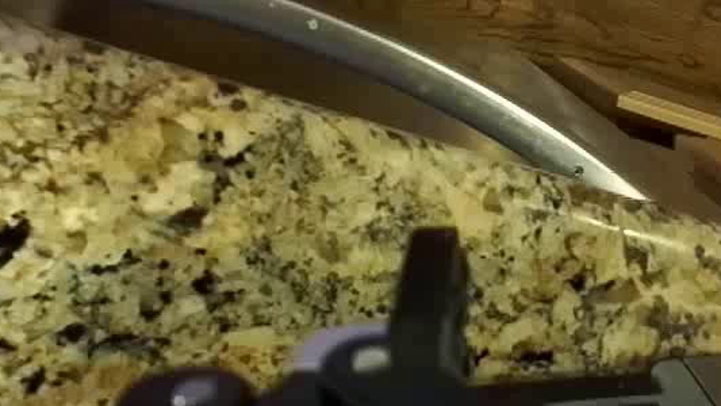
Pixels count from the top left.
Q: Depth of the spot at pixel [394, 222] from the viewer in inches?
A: about 15.9 inches
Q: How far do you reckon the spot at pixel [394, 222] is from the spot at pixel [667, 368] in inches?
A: about 5.0 inches
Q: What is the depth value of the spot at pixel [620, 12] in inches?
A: about 52.5 inches
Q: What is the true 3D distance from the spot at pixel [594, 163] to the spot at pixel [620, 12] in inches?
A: about 36.8 inches
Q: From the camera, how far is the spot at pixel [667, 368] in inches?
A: about 15.7 inches
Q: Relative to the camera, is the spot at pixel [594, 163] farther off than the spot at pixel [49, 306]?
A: yep
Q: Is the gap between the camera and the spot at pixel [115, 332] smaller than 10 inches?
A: nope
